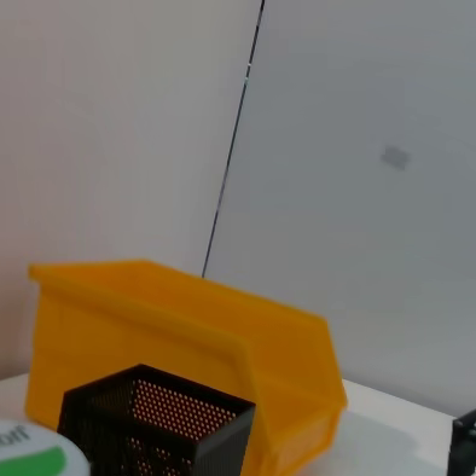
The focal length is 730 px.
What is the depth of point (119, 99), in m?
0.684
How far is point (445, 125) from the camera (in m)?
0.804
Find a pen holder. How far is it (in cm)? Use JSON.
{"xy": [162, 437], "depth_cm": 32.1}
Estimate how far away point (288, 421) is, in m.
0.579
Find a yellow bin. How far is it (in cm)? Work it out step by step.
Position in the image: (111, 317)
Edges: (35, 328), (336, 426)
Apparent span = √((336 − 35)² + (426 − 328)²) = 317 px
True span ≈ 23.5 cm
Depth = focal length × true span / apparent span = 730 × 23.5 / 317 = 54.1 cm
